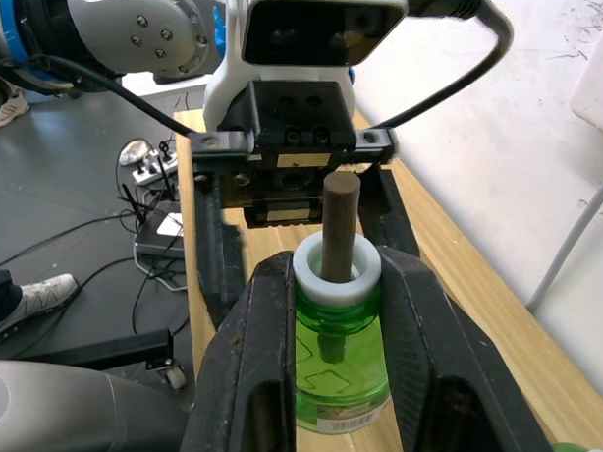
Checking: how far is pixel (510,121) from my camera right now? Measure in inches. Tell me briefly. Along the camera's viewing axis, pixel (510,121) is 14.7 inches out.
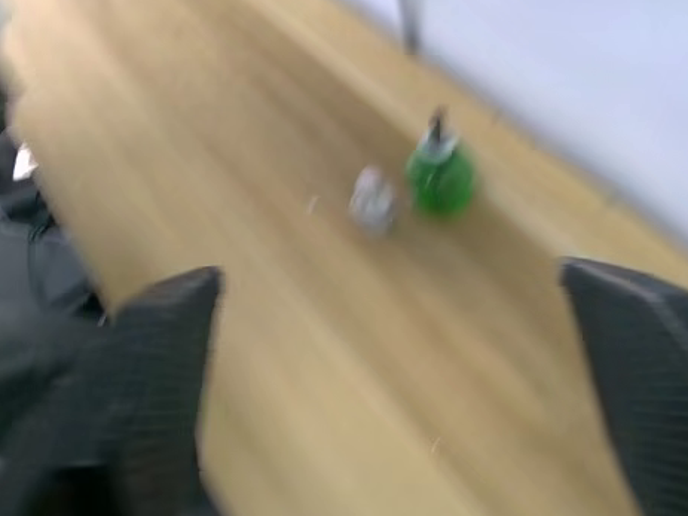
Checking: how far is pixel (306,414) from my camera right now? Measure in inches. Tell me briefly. Along the camera's viewing axis, pixel (306,414) is 12.8 inches out.
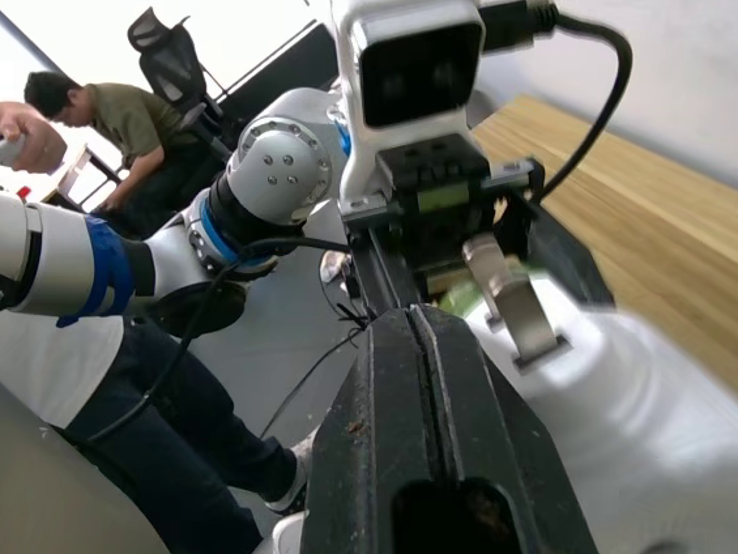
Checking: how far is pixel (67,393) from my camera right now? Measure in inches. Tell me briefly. Along the camera's viewing axis, pixel (67,393) is 28.2 inches out.
